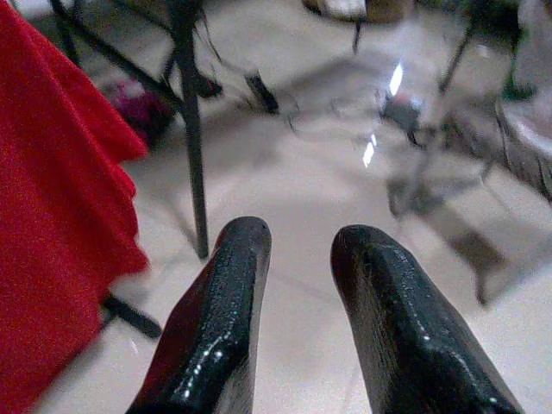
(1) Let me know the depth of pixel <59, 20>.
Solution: 34.7 inches
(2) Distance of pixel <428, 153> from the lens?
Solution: 36.6 inches
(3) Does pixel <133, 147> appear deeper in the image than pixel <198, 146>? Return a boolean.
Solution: false
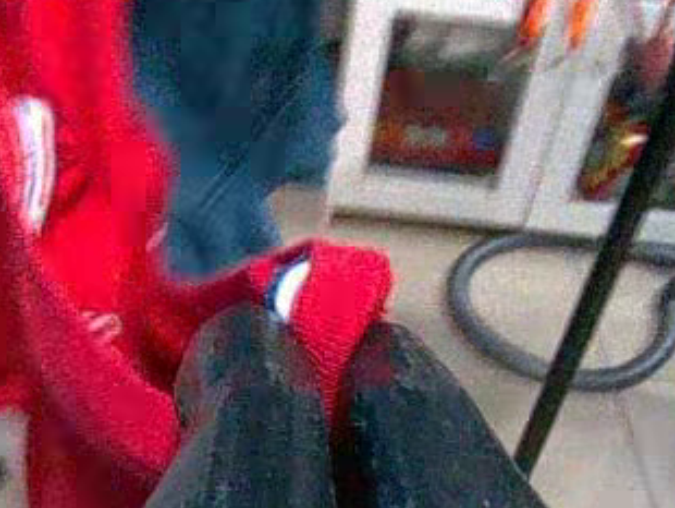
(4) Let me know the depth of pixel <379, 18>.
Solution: 51.8 inches
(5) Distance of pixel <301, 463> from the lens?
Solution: 2.7 inches
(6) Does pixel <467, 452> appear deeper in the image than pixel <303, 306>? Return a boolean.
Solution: false
